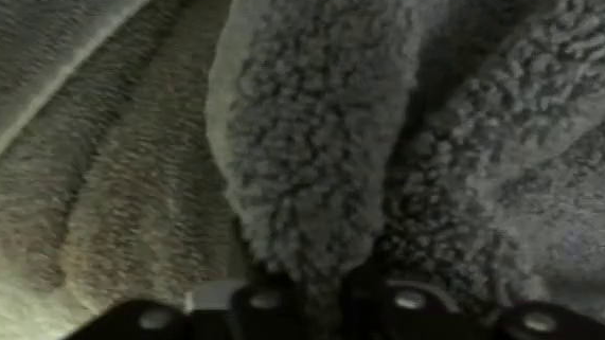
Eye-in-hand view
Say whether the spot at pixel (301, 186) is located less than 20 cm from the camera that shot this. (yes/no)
Yes
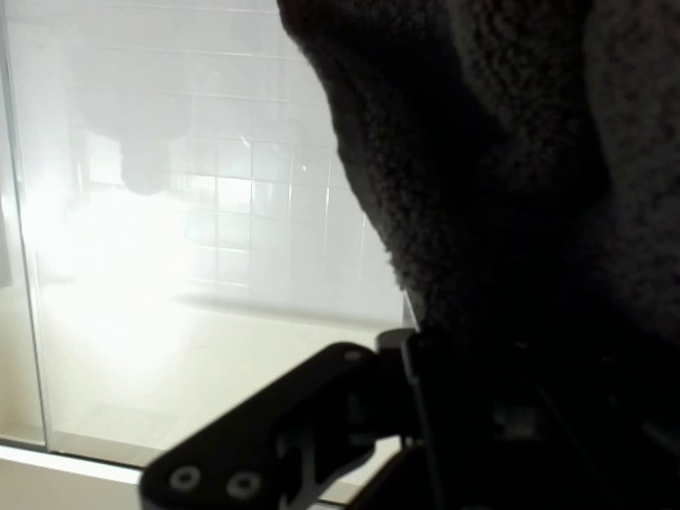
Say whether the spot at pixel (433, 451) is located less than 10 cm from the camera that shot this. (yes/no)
Yes
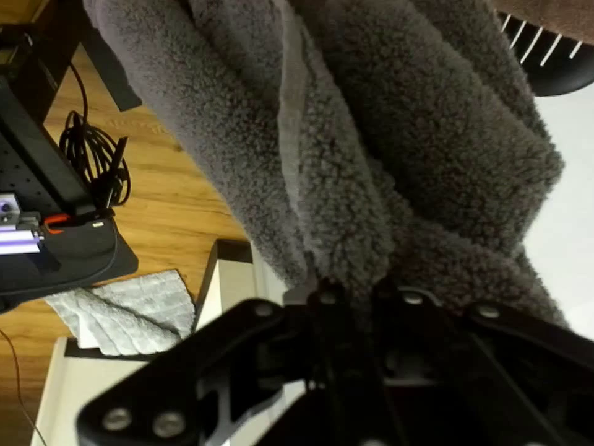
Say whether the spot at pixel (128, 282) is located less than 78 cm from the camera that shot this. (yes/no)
No
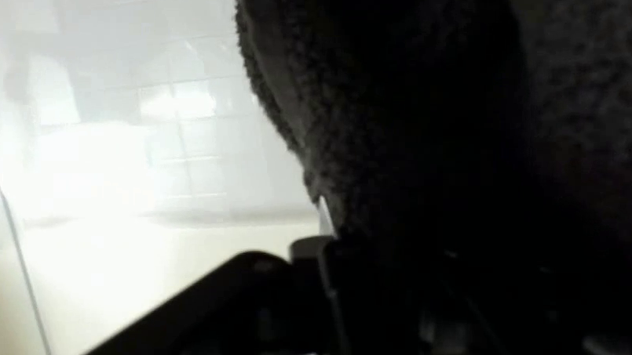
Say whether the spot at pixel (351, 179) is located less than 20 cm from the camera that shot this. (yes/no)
Yes
